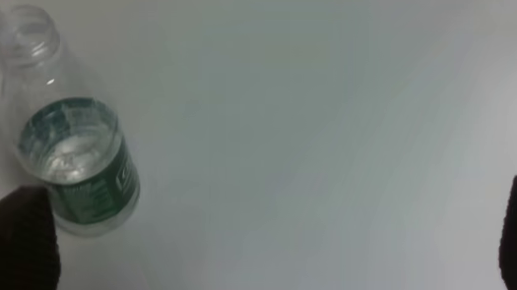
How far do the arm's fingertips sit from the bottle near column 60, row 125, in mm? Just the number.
222
